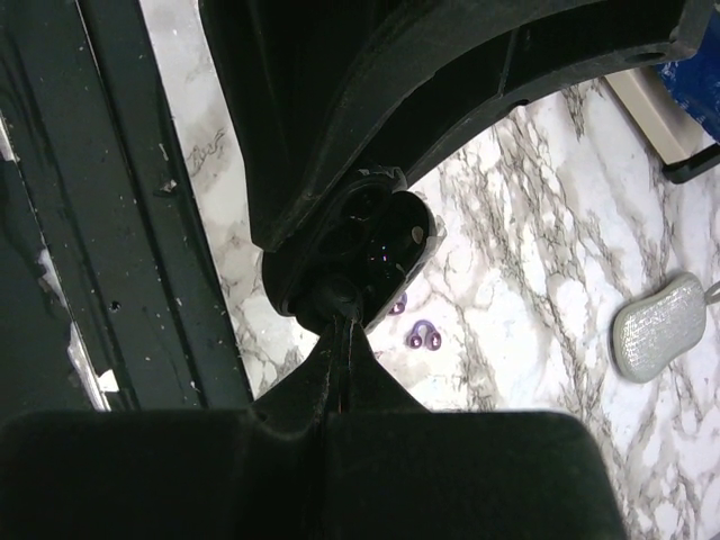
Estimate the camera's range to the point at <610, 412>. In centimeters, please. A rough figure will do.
50 centimeters
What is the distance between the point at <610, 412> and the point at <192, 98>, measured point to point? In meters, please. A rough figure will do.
0.52 meters
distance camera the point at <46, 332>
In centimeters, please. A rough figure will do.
29 centimeters
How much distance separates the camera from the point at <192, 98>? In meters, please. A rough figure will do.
0.31 meters
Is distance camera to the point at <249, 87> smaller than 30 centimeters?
yes
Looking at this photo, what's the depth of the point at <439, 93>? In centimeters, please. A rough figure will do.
12 centimeters
